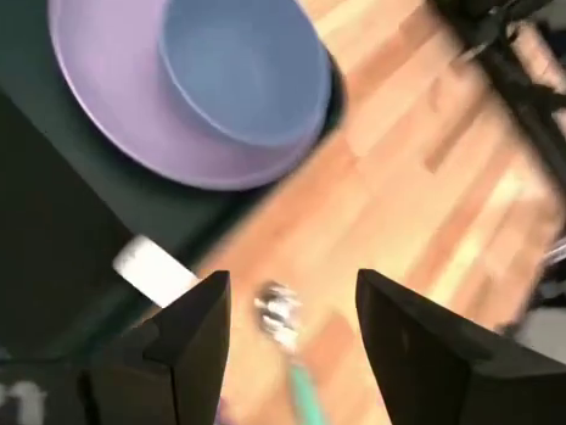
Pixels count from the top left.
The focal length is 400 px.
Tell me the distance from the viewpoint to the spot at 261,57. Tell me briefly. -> The range from the camera to the spot at 261,57 is 38.7 cm.
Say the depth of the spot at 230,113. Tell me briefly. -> The camera sees the spot at 230,113 at a depth of 37.4 cm.
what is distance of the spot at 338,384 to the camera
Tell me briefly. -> The spot at 338,384 has a depth from the camera of 40.0 cm.
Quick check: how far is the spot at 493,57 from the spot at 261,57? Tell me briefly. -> Straight-line distance, the spot at 493,57 to the spot at 261,57: 40.3 cm.
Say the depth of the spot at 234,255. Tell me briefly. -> In camera coordinates, the spot at 234,255 has a depth of 36.8 cm.
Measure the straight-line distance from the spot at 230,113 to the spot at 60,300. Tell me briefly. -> Going straight from the spot at 230,113 to the spot at 60,300 covers 21.7 cm.
